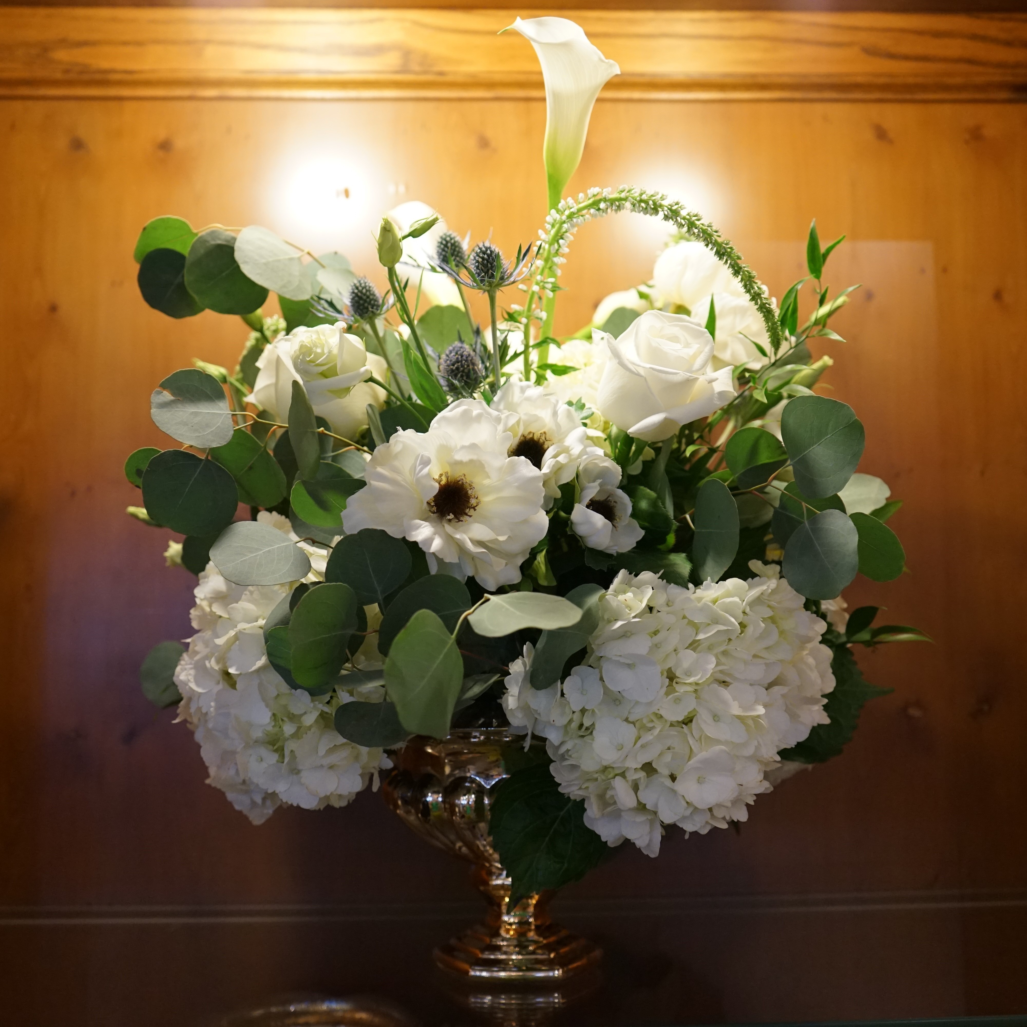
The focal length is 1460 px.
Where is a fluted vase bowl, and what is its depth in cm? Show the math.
Position in the image: (462, 831)
Edge pixels: (425, 739), (534, 979)
Size in pixels = √((534 - 425)² + (979 - 739)²) = 264 px
True size ≈ 14.7 cm
Depth = focal length × true size / size in pixels = 1460 × 14.7 / 264 = 81.3 cm
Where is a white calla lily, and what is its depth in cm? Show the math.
Position in the image: (566, 92)
Edge pixels: (558, 202), (564, 18)
Size in pixels = √((564 - 558)² + (202 - 18)²) = 184 px
True size ≈ 10.1 cm
Depth = focal length × true size / size in pixels = 1460 × 10.1 / 184 = 80.1 cm
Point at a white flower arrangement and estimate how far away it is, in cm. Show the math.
Position in the image: (514, 517)
Edge pixels: (156, 418), (920, 634)
Size in pixels = √((920 - 156)² + (634 - 418)²) = 794 px
True size ≈ 40.3 cm
Depth = focal length × true size / size in pixels = 1460 × 40.3 / 794 = 74.1 cm
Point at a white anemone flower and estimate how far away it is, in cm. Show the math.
Position in the image: (455, 494)
Edge pixels: (369, 461), (545, 529)
Size in pixels = √((545 - 369)² + (529 - 461)²) = 189 px
True size ≈ 9.0 cm
Depth = focal length × true size / size in pixels = 1460 × 9.0 / 189 = 69.5 cm
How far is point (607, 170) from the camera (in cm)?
108.0
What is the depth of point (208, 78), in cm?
108.0
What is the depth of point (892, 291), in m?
1.084
